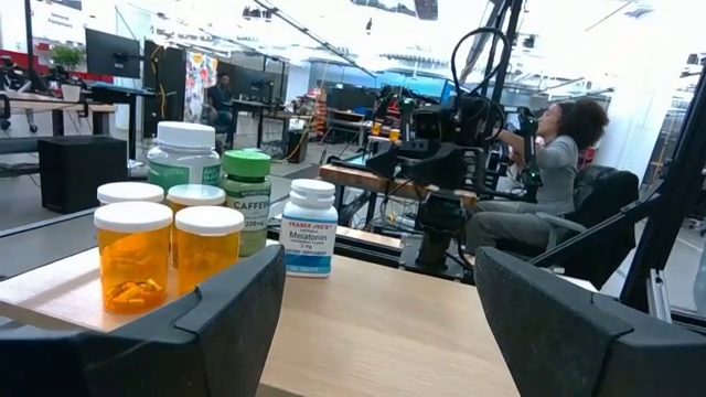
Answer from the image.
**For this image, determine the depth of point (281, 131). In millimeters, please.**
4760 mm

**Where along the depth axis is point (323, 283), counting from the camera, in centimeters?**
31.6 cm

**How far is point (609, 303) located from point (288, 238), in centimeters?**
26.7 cm

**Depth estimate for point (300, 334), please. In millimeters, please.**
244 mm

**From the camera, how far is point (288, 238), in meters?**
0.312 m

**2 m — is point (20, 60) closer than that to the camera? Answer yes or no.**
no

